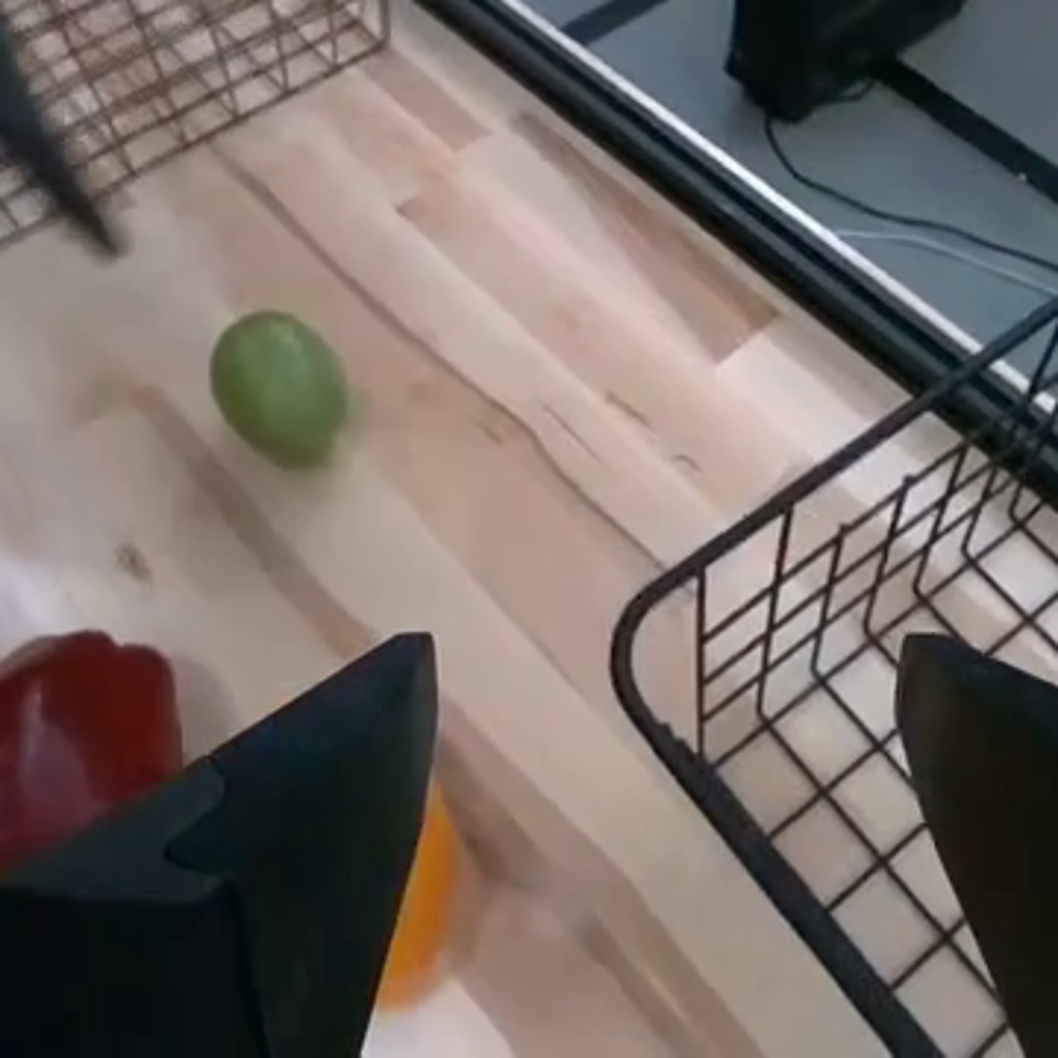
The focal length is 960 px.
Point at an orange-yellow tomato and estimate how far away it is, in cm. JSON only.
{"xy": [418, 941], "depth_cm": 26.2}
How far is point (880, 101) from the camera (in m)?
1.694
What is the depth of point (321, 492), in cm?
37.1
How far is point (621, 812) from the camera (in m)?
0.315
